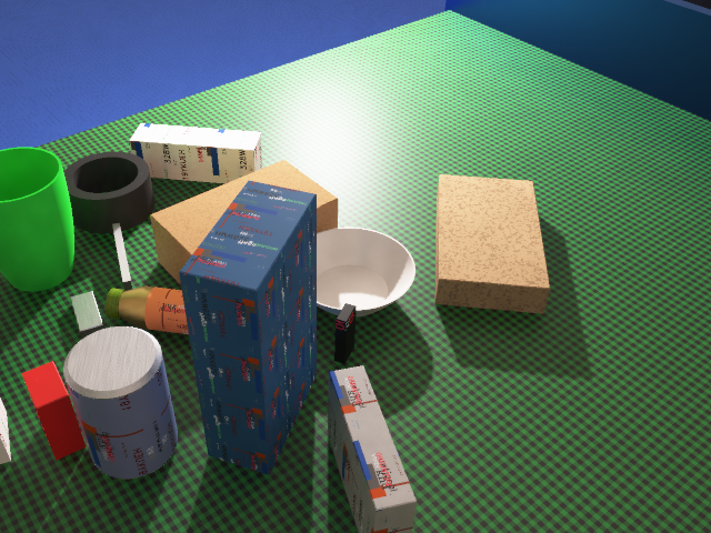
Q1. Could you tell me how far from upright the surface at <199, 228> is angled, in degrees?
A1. 90°.

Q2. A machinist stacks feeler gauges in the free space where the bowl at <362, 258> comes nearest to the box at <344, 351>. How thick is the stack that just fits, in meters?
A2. 0.008 metres.

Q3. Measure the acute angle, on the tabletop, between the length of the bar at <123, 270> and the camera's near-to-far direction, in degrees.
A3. 22°.

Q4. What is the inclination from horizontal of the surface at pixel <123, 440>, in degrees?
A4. 90°.

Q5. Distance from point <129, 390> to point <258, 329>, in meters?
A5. 0.117 metres.

